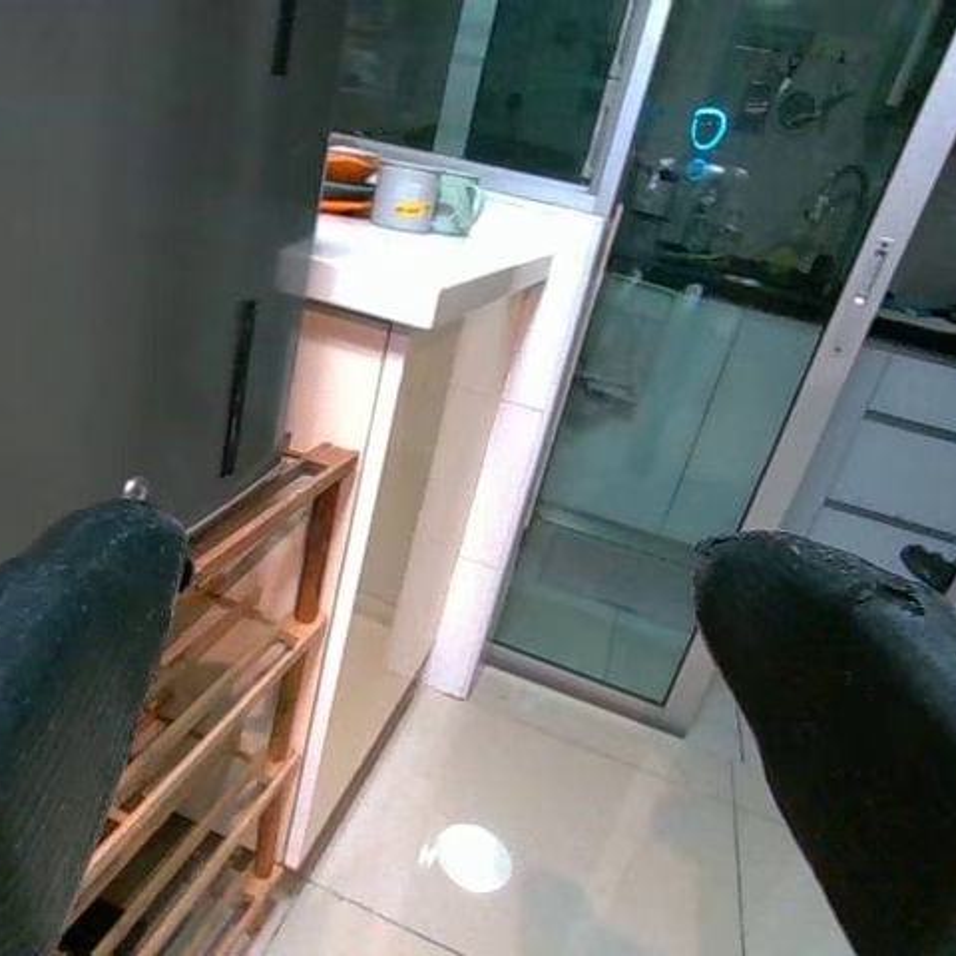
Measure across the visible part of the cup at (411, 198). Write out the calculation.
Physical size ≈ 7.4 cm
Endpoints: (376, 191), (434, 203)
Size in pixels = √((434 − 376)² + (203 − 191)²) = 59 px
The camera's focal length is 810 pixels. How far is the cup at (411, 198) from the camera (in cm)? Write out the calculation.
Depth = focal length × physical size / size in pixels = 810 × 7.4 / 59 = 101.6 cm
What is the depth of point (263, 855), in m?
0.899
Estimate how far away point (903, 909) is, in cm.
6.8
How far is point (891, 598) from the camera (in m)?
0.074
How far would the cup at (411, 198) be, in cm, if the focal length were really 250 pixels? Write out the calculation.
Depth = focal length × physical size / size in pixels = 250 × 7.4 / 59 = 31.4 cm
